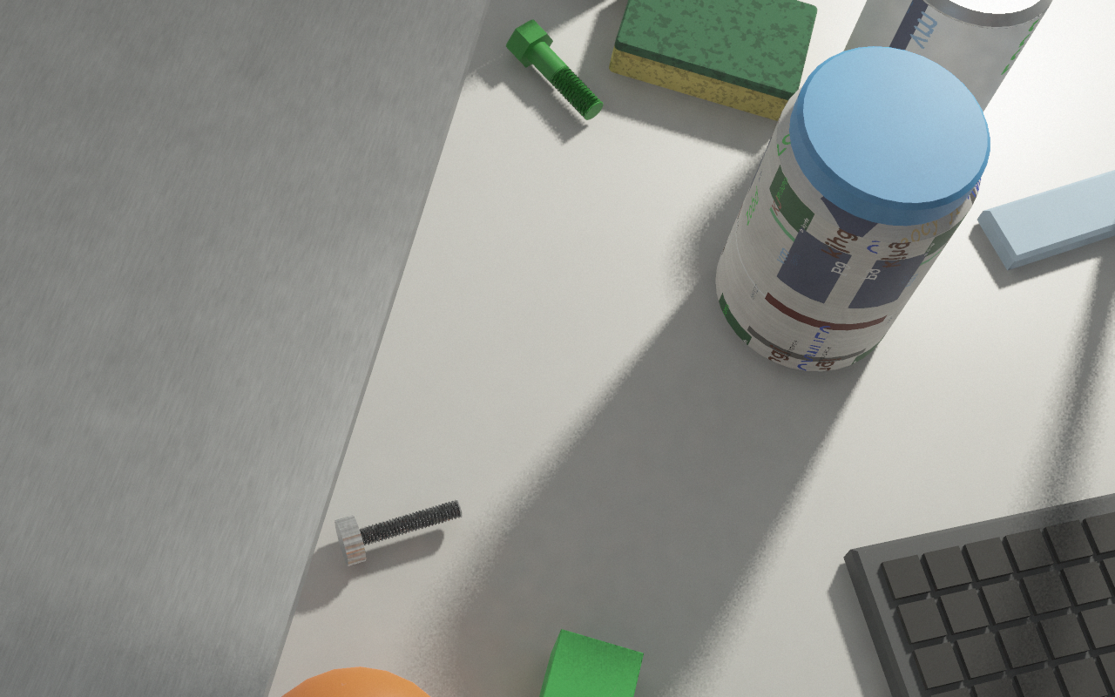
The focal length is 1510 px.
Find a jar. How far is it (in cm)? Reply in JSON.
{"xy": [851, 206], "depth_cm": 56.9}
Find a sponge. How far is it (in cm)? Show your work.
Location: (718, 49)
Opposite edges: (623, 13), (803, 65)
Span in the image = √((803 − 623)² + (65 − 13)²) = 187 px
True span ≈ 9.1 cm
Distance = focal length × true span ÷ span in the image = 1510 × 9.1 ÷ 187 = 73.5 cm
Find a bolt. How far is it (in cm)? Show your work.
Location: (552, 67)
Opposite edges: (515, 28), (597, 114)
Span in the image = √((597 − 515)² + (114 − 28)²) = 119 px
True span ≈ 5.8 cm
Distance = focal length × true span ÷ span in the image = 1510 × 5.8 ÷ 119 = 73.6 cm
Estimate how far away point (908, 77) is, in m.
0.590
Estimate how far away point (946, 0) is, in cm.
64.8
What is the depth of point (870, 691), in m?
0.616
